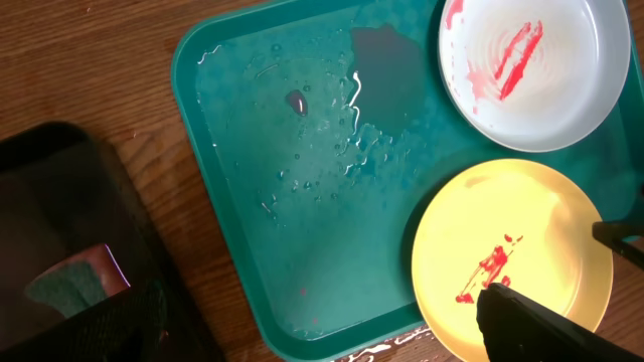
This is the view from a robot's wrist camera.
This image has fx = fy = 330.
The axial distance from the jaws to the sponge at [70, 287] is 4.2 in.
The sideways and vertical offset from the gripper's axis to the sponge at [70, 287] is 7.3 in to the left and 4.0 in down.
